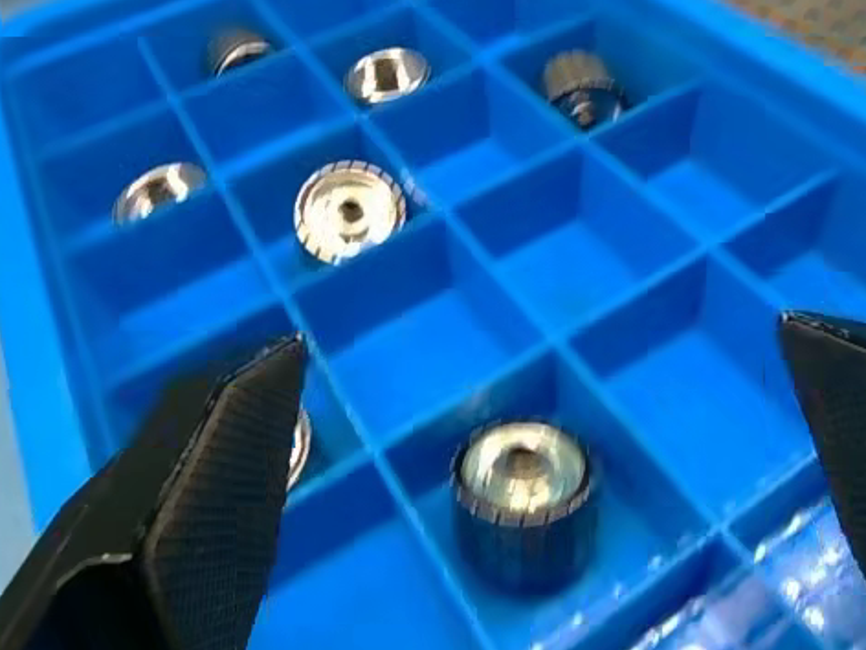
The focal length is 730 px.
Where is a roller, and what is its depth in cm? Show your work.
Position in the image: (518, 487)
Endpoints: (524, 421), (524, 592)
Size in pixels = 592 - 421 = 171 px
Real size ~ 4.0 cm
Distance = focal length * real size / size in pixels = 730 * 4.0 / 171 = 17.1 cm
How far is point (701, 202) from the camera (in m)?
0.249
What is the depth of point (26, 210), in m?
0.205
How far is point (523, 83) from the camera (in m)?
0.275
